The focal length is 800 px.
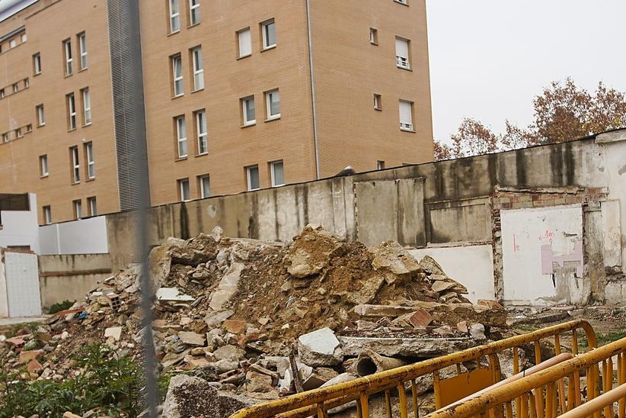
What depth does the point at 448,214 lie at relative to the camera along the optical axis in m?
20.0

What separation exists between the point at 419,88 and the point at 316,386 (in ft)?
74.9

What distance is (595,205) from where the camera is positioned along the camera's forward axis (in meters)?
17.7

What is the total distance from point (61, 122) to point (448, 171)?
15.3 metres

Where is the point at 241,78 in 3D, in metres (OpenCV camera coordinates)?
(-2.10, -3.76, 24.75)

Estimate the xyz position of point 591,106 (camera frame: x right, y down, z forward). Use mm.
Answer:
(6994, -2494, 20623)

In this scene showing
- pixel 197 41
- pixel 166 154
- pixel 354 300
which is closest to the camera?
pixel 197 41

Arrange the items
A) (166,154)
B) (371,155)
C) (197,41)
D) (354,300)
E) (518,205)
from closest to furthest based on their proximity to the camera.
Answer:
(197,41) < (354,300) < (166,154) < (518,205) < (371,155)

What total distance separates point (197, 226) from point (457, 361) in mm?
21760

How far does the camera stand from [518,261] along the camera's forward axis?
1870 centimetres

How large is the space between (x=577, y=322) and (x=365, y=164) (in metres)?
22.9

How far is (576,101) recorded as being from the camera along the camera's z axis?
67.9ft

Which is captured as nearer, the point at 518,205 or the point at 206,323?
the point at 206,323

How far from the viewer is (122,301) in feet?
49.7

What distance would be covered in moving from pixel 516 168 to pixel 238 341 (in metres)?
9.76

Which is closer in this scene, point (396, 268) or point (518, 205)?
point (396, 268)

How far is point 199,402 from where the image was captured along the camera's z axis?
6.52 m

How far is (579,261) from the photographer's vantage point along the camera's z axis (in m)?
17.9

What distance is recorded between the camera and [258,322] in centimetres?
1244

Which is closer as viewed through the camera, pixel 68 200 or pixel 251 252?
pixel 251 252

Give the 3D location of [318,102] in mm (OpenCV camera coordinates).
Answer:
(196, -3221, 25964)

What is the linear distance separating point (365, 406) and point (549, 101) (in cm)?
1769

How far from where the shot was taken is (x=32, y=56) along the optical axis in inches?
110
